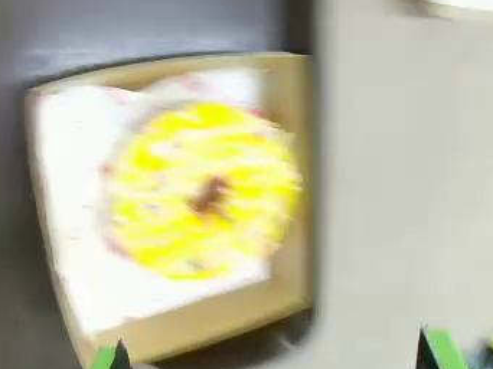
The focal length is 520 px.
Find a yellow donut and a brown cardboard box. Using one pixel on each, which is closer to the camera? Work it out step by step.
Yellow donut: at (203, 185), depth ≈ 25.1 cm
Brown cardboard box: at (214, 319), depth ≈ 28.6 cm
Compare the depths: 25.1 < 28.6
Closer to the camera: yellow donut
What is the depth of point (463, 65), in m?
0.361
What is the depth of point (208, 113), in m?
0.246
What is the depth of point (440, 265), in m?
0.406
